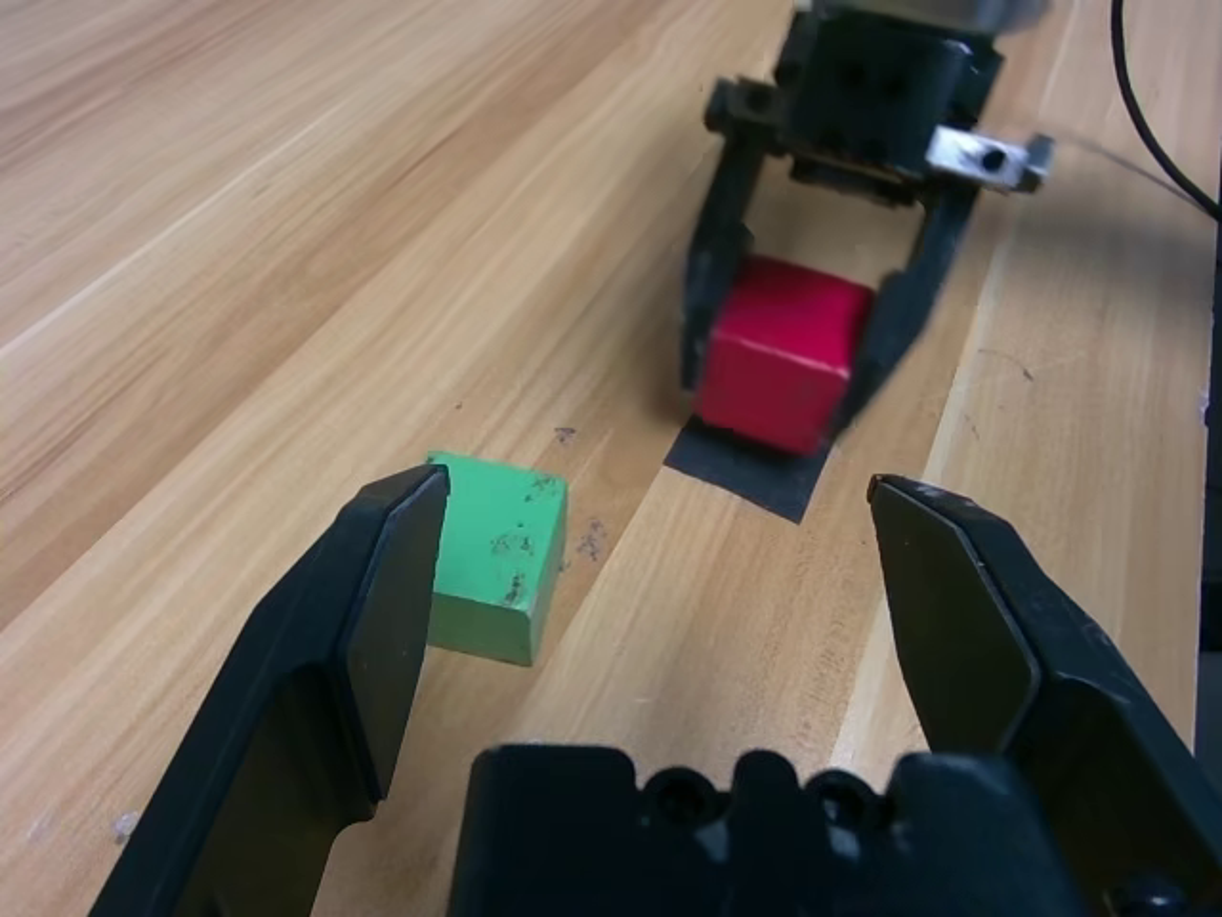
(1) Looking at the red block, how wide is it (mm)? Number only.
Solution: 39
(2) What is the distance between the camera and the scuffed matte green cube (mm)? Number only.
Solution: 188
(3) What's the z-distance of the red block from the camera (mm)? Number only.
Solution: 211
